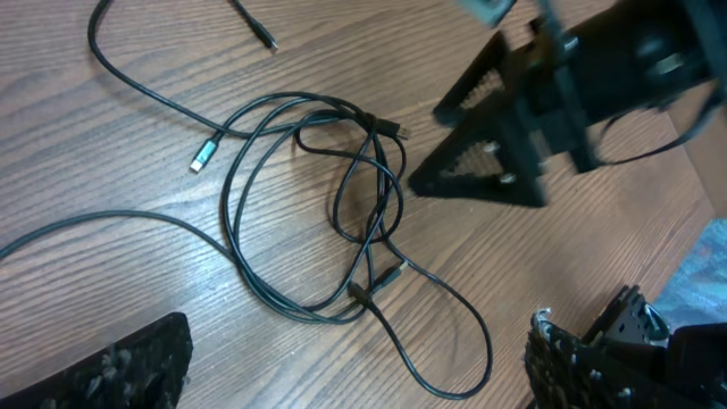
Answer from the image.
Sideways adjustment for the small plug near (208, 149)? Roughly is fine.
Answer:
0.13 m to the left
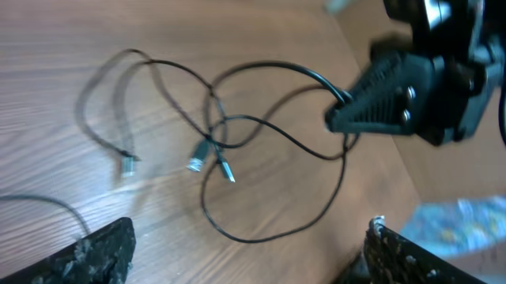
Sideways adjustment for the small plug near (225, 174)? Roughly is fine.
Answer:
0.06 m to the left
